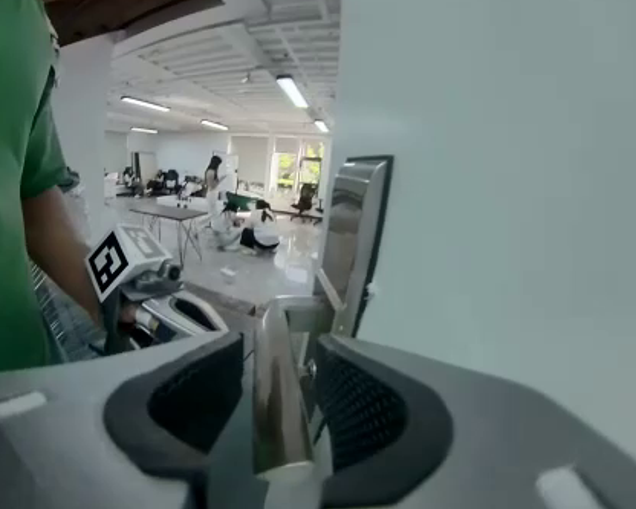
Point (x=320, y=17) or point (x=251, y=175): which one is nearer the camera?
Answer:
Point (x=320, y=17)
Is point (x=132, y=303) nearer the camera than point (x=74, y=119), or is it the reverse?
Answer:
Point (x=132, y=303)
Which is the more distant of point (x=216, y=139) and point (x=291, y=68)?
Answer:
Point (x=216, y=139)
Say how far point (x=320, y=17) is from point (x=74, y=119). Use m.
Answer:
Approx. 2.17 meters
Using depth, how far is point (x=132, y=303) from point (x=291, y=68) (m)?
Answer:
Approx. 3.02 meters
camera to point (x=246, y=142) distance pls
Use m.
Answer:
Approx. 3.89 meters
